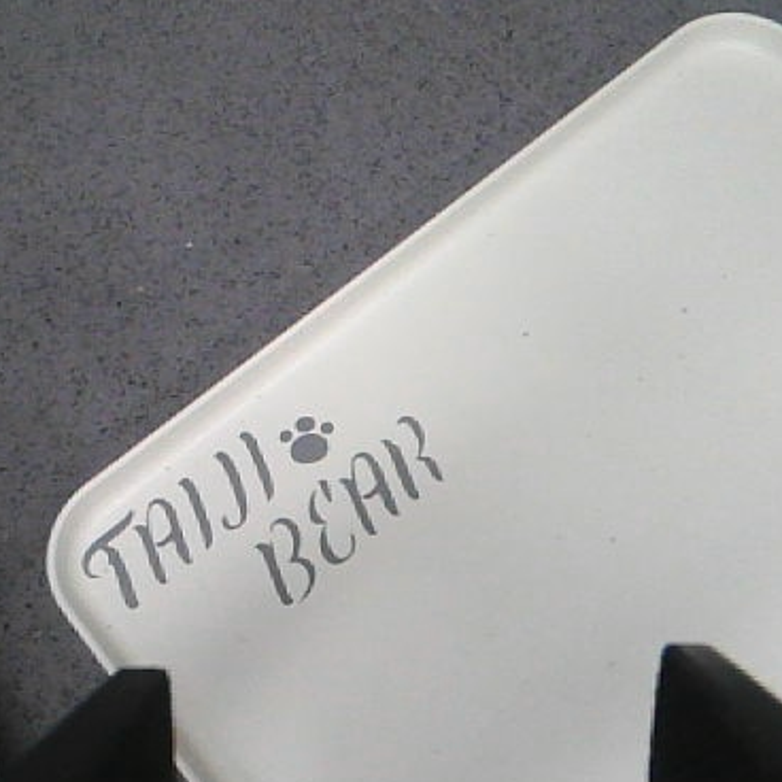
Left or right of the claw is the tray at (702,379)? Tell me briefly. right
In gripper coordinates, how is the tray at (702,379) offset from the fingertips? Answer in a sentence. It's 11.8 cm right, 4.8 cm down and 28.6 cm forward in the gripper's frame.
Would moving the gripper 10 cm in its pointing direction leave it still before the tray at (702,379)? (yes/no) Yes.
